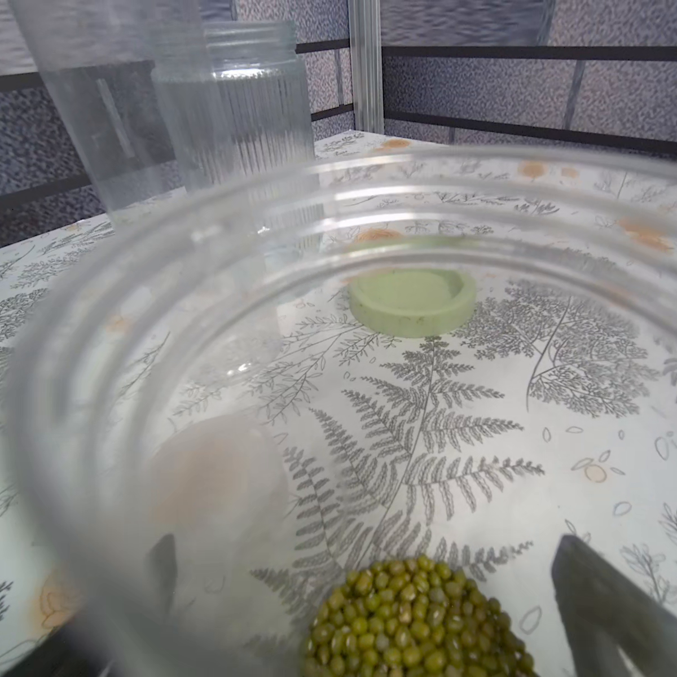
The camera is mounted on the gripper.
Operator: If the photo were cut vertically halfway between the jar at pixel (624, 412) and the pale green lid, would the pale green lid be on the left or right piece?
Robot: left
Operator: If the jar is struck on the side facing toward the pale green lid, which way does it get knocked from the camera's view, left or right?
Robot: right
